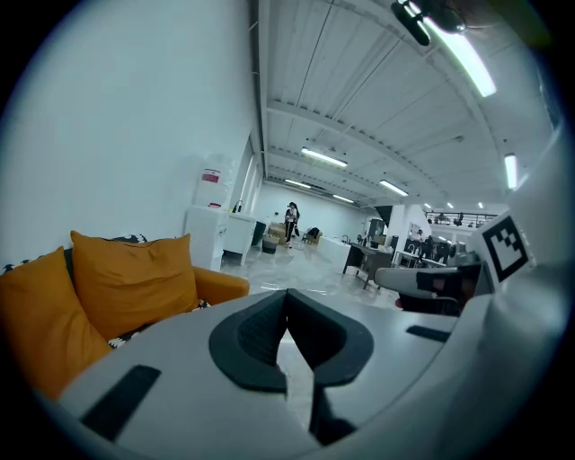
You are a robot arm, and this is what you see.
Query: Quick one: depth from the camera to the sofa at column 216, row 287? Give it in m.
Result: About 0.62 metres.
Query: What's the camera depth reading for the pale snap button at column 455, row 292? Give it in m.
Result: I can't tell, because I don't see any pale snap button.
